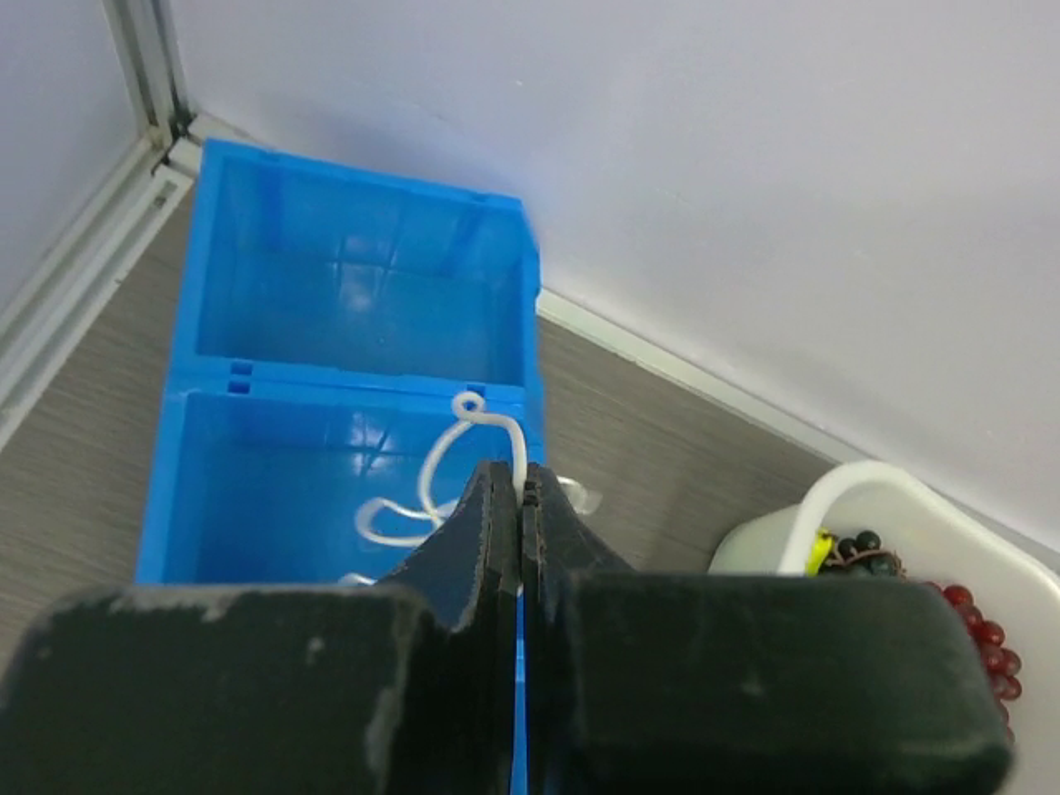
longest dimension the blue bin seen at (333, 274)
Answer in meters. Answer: 0.24
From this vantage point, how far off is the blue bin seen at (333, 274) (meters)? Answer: 0.51
